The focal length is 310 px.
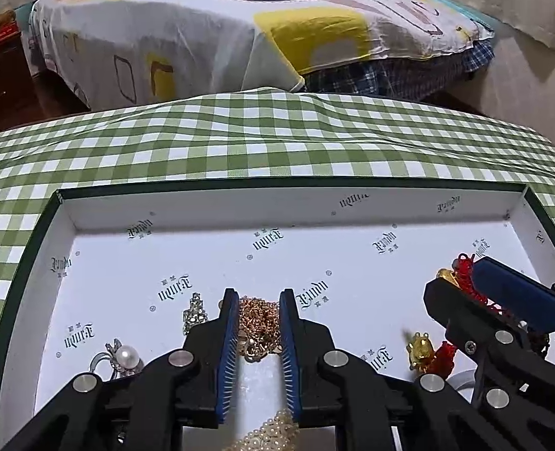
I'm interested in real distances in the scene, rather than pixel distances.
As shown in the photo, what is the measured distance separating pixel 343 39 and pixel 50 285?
1.486 ft

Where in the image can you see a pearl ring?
(127,358)

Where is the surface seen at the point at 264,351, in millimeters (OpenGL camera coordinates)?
(-6, -58, -136)

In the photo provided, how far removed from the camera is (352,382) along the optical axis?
0.07m

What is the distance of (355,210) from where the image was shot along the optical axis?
0.18m

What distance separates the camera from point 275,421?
112mm

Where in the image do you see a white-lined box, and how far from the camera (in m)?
(290, 187), 0.169 m

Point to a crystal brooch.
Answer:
(196, 311)

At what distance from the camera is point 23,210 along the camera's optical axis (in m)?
0.18

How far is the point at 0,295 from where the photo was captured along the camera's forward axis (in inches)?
5.38

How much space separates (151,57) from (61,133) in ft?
0.82

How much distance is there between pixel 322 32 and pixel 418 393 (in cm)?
42.1

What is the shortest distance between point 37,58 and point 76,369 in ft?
7.35

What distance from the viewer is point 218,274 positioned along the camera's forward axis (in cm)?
16.3

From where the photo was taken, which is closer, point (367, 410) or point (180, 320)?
point (367, 410)

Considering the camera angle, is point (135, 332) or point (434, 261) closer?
point (135, 332)

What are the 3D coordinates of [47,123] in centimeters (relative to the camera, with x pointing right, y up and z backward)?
(-29.8, 13.4, -31.1)

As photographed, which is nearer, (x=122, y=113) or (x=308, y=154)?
(x=308, y=154)

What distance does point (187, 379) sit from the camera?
0.07 metres

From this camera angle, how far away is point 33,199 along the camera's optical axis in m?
0.19
